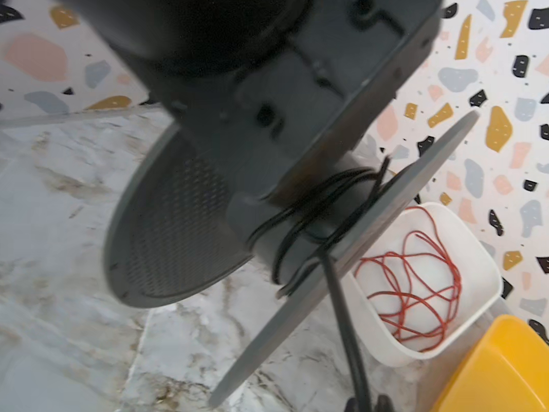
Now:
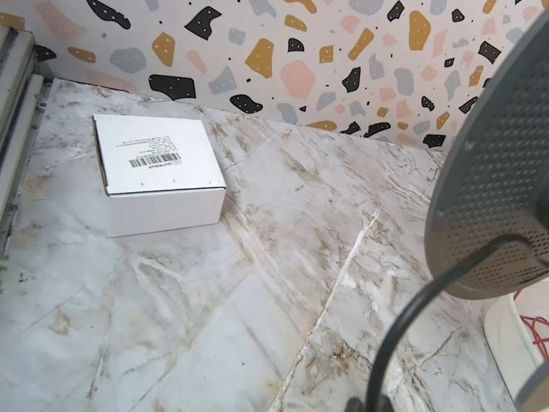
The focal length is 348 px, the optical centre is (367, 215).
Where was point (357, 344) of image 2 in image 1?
[186, 373]
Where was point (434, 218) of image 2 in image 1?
moved
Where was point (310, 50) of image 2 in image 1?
[34, 15]
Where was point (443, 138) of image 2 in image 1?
hidden
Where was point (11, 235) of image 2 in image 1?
out of view
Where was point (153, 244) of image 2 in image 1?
out of view
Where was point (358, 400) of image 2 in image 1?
on the gripper
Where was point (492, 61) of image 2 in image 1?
out of view
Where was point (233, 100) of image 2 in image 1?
out of view
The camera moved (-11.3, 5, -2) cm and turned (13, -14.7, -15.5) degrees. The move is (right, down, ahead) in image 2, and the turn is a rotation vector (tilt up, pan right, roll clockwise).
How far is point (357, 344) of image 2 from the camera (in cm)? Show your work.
Match in image 1: (186, 373)
Lens distortion: small, but non-square pixels can throw off triangulation
Depth ≈ 33.9 cm
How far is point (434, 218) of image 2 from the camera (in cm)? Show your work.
Match in image 1: it moved, so can't triangulate
Depth ≈ 13.7 cm
